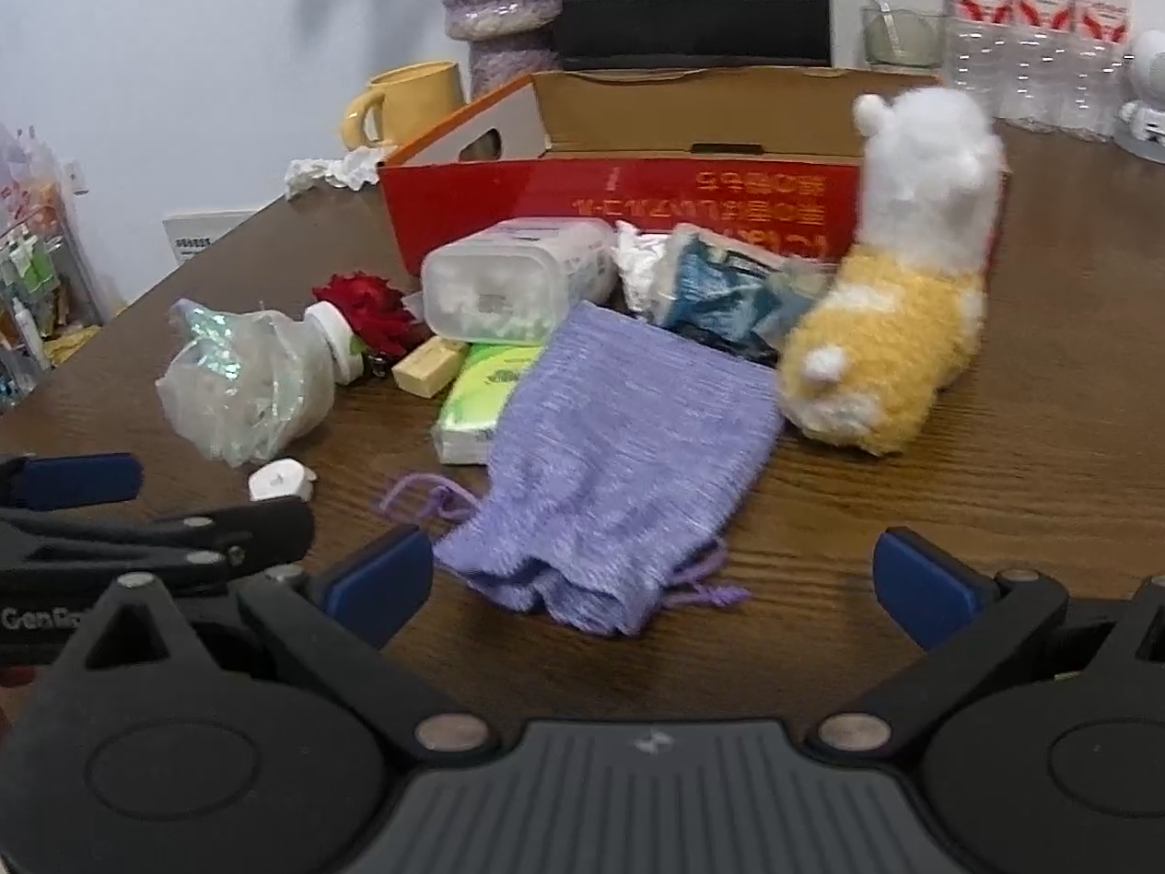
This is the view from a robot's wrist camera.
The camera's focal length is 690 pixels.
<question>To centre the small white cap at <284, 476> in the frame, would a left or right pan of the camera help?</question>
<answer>left</answer>
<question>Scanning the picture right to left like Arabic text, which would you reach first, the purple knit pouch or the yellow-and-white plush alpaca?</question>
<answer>the yellow-and-white plush alpaca</answer>
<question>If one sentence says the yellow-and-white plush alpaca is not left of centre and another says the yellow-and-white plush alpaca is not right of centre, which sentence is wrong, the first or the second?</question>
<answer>the second</answer>
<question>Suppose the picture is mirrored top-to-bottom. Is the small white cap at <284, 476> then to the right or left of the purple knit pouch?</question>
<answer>left</answer>
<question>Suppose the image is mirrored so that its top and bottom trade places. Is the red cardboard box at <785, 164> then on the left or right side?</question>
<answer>right</answer>
